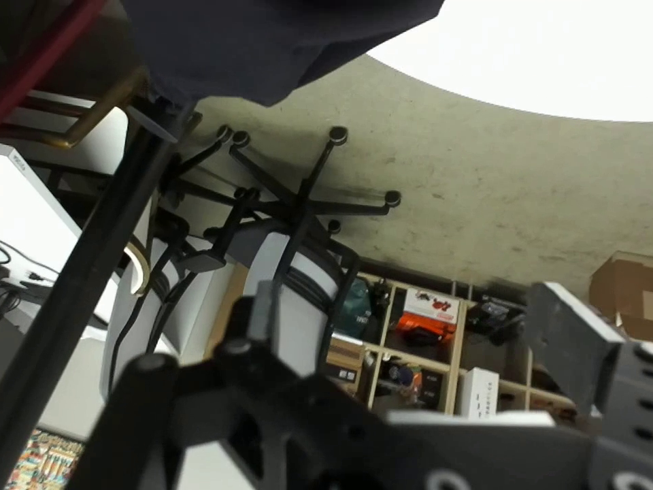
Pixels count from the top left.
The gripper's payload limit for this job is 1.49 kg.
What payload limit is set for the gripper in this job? The gripper's payload limit is 1.49 kg.
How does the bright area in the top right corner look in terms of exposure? Overexposed, pure white
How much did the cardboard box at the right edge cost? The photo can't tell what the cardboard box cost.
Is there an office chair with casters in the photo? Yes, there is an office chair with casters.
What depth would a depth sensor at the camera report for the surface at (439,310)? It's 2.90m away.
